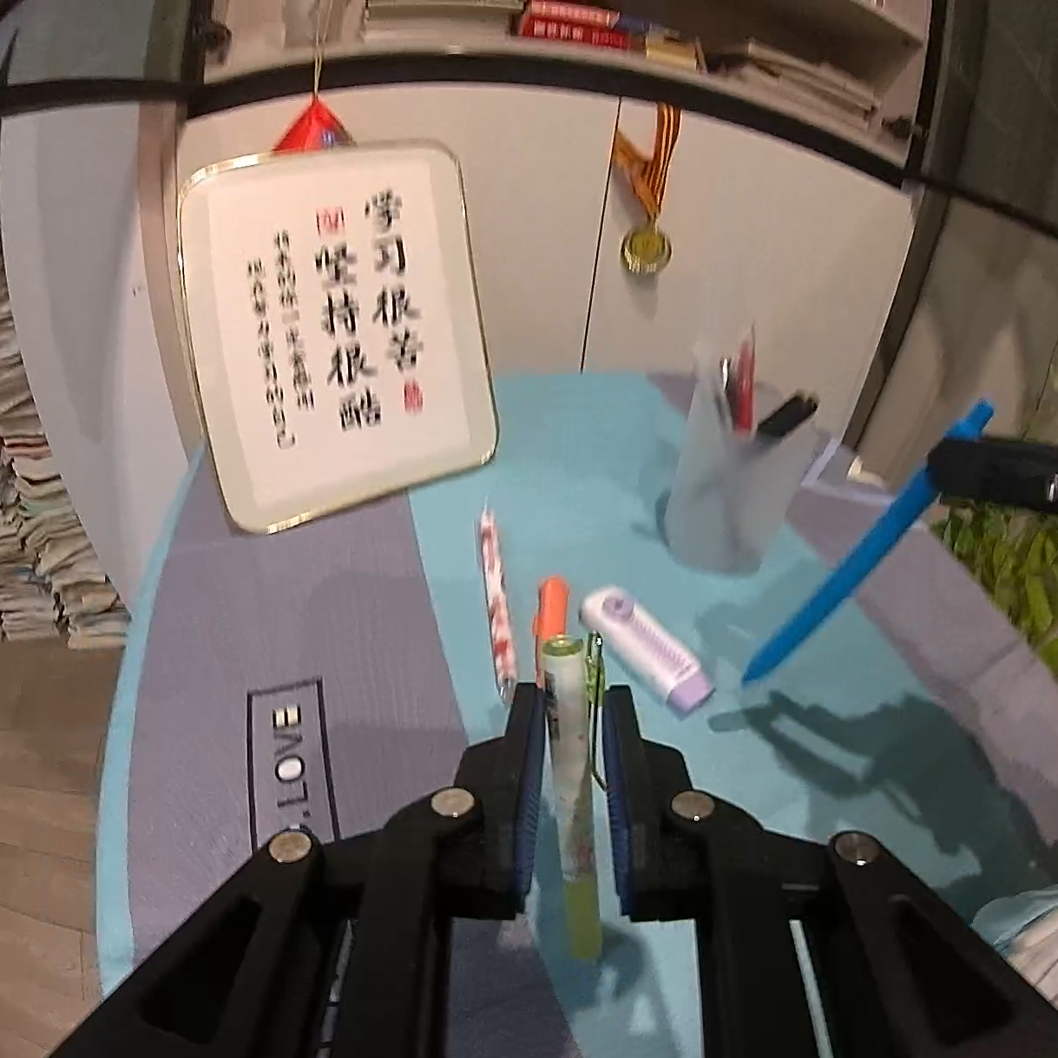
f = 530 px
Suppose two copies of the framed calligraphy sign slid sideways at the same speed in opposite directions. Which way, left or right, is the one that exits the photo first going? Answer: left
Is it true that the framed calligraphy sign is closer to the camera than the medal? Answer: yes
Which of the image's two halves, right or left, should you print if you want the framed calligraphy sign in the print? Answer: left
